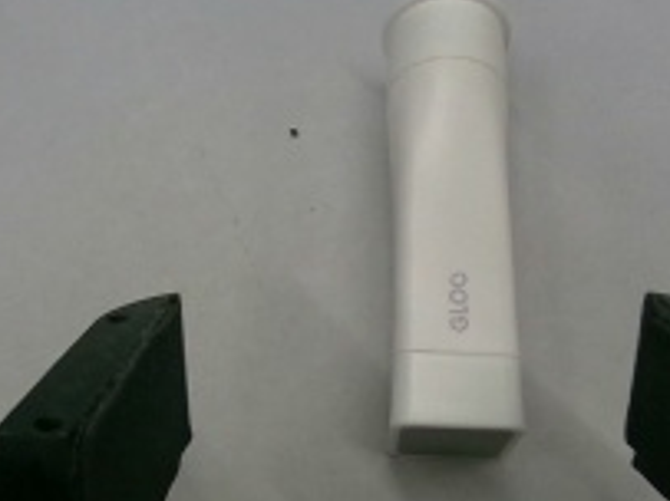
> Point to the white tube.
(453, 235)
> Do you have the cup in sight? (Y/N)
N
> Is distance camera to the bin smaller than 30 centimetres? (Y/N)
I can't see the bin here.
